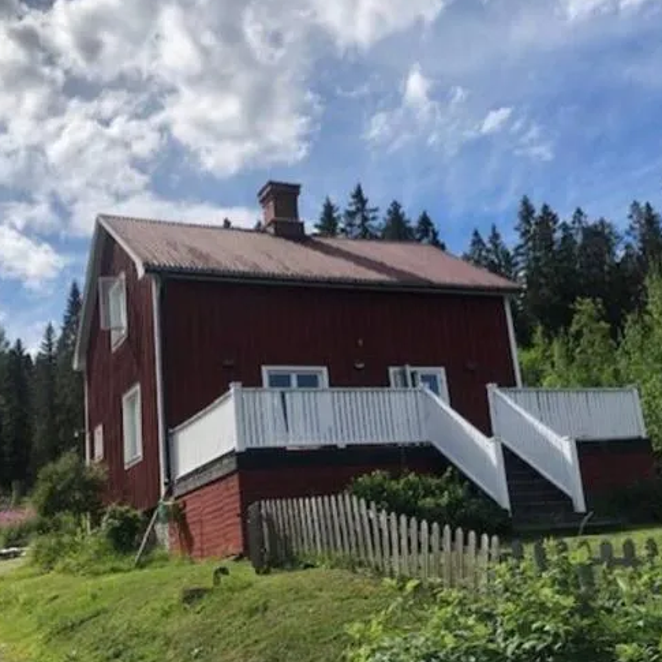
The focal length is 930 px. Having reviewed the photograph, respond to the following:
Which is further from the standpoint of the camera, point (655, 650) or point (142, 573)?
point (142, 573)

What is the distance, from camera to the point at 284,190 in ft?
81.0

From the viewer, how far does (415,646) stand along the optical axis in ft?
16.3

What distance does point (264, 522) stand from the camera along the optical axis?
11755 millimetres

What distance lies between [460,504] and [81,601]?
17.7 feet

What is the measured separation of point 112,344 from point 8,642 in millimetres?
12403

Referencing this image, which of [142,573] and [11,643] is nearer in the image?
[11,643]

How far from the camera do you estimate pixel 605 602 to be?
200 inches

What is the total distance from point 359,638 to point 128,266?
1699 centimetres

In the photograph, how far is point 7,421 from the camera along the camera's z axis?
7834cm

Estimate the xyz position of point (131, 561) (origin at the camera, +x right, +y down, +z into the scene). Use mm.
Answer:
(-3329, 3857, 15651)

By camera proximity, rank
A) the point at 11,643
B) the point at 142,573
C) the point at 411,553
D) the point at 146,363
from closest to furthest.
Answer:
the point at 411,553, the point at 11,643, the point at 142,573, the point at 146,363

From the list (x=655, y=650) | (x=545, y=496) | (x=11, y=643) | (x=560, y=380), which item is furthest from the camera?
(x=560, y=380)

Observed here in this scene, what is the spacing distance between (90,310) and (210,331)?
790 cm

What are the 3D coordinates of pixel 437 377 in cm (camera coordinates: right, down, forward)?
(245, 107, 2136)

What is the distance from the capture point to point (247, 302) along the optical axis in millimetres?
19891

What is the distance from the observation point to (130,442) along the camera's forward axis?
21.6 m

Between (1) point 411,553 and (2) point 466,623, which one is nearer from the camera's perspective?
(2) point 466,623

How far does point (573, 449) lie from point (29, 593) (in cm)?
895

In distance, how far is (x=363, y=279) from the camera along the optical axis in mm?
20972

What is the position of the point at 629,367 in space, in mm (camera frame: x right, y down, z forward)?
(10575, 1304, 32601)

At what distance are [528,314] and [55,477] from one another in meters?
55.9

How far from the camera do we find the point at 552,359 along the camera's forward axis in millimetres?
43797
